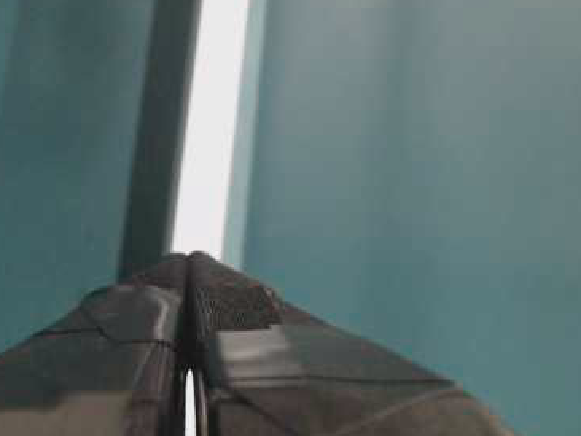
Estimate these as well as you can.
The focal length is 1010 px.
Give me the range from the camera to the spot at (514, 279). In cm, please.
About 35.8 cm

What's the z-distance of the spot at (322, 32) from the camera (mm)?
About 370 mm

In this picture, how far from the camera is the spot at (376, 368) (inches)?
About 4.3 in

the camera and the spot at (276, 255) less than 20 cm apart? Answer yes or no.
No

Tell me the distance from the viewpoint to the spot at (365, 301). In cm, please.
About 34.6 cm

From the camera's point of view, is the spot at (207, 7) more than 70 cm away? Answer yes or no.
No

